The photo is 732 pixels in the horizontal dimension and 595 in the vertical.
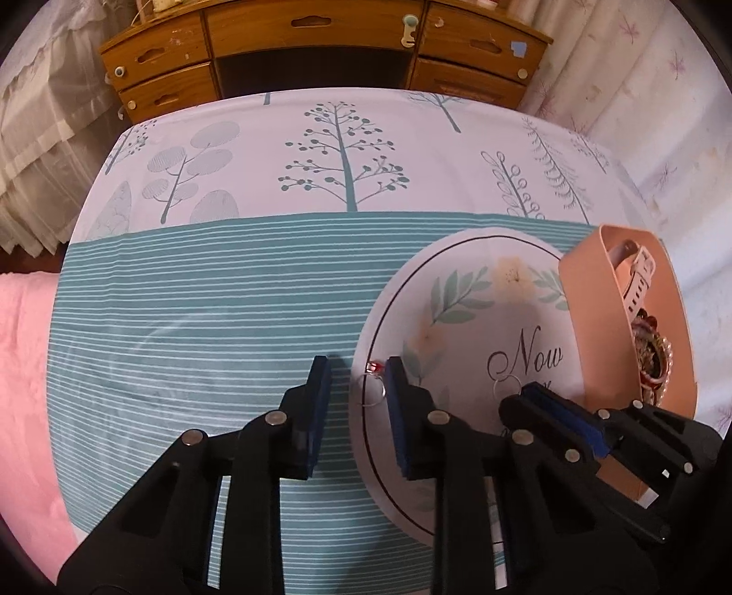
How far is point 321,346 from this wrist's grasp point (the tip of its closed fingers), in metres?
0.019

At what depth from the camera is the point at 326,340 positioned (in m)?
0.134

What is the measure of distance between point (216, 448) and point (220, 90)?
2.662 feet

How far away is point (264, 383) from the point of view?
124 millimetres

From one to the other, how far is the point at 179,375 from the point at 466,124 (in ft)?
0.944

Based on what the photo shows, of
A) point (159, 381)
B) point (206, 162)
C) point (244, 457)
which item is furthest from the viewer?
point (206, 162)

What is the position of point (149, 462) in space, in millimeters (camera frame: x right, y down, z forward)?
(-114, 96, 98)

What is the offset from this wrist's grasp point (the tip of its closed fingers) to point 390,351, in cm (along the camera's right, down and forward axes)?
(1.6, -0.3, 0.4)

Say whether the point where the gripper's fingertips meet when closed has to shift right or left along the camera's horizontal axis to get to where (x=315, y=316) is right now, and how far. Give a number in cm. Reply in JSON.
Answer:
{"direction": "left", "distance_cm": 2.1}

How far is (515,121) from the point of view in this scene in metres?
0.230

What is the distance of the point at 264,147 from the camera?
7.09 inches

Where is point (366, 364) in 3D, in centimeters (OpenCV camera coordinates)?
(0.3, 3.7, 13.2)

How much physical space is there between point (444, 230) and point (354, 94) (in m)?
0.161

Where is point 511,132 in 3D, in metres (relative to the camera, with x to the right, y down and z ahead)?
(0.152, -0.154, 0.219)

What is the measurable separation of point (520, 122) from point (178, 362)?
14.35 inches

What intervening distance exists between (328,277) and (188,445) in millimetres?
105

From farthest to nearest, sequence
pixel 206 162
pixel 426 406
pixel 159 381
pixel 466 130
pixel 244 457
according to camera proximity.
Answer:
1. pixel 466 130
2. pixel 206 162
3. pixel 159 381
4. pixel 426 406
5. pixel 244 457

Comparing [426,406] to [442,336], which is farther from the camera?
[442,336]

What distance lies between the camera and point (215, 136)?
7.24 inches

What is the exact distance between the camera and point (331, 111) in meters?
0.199

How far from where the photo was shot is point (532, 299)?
0.498 ft

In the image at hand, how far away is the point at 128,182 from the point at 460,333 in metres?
0.272

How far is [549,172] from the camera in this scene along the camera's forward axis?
203mm

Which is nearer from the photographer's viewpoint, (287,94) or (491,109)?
(287,94)

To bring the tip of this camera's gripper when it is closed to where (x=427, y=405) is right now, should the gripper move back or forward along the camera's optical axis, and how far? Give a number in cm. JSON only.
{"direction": "back", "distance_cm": 4.3}

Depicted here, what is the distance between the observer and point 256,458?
2.39 inches
